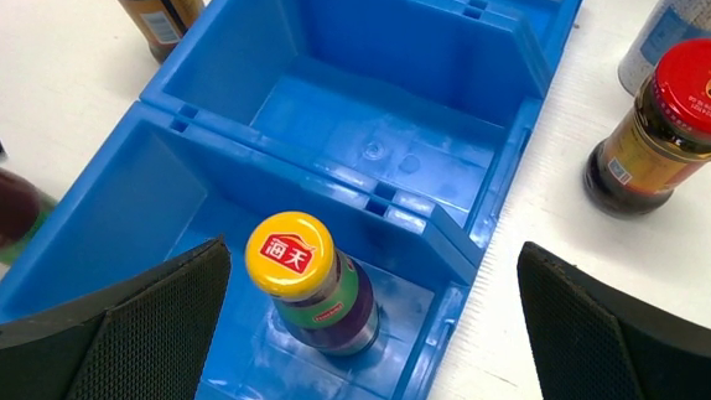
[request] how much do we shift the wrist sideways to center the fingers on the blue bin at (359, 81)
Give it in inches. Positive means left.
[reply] 1.0
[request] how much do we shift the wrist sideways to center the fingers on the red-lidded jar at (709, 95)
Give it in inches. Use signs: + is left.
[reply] -7.1
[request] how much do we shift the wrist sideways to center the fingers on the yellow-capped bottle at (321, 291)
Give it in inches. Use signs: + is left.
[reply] 0.8
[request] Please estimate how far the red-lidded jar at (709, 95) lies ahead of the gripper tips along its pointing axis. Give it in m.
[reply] 0.133
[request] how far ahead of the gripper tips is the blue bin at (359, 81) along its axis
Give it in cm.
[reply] 27.6
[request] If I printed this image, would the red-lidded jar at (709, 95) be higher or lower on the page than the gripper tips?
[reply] higher
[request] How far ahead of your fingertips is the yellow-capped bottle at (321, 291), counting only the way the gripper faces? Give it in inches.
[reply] 0.4
